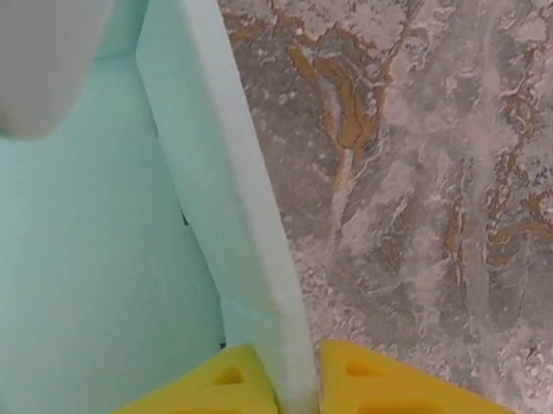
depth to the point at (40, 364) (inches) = 4
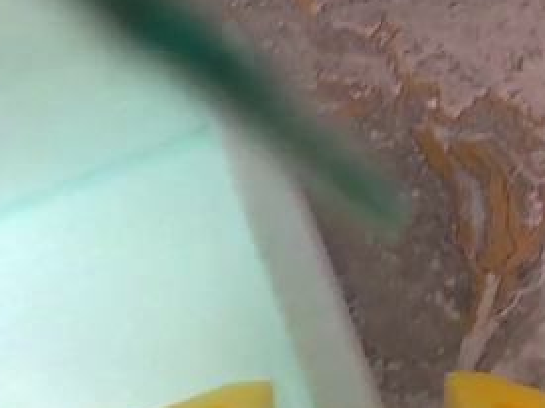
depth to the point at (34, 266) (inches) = 5
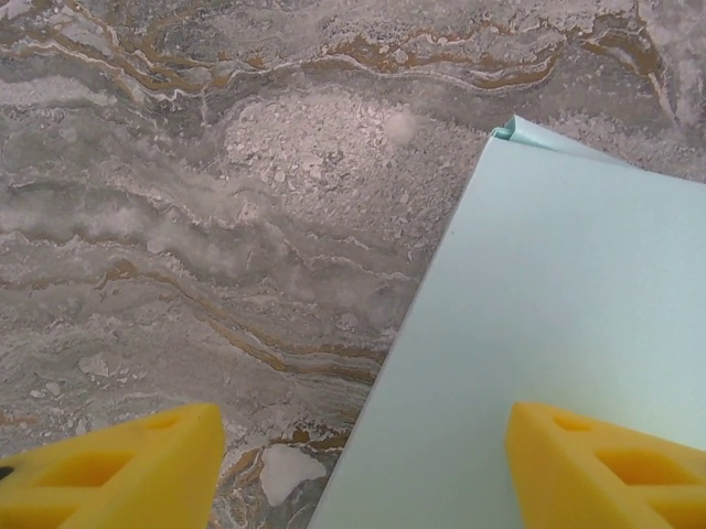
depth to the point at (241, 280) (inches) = 6
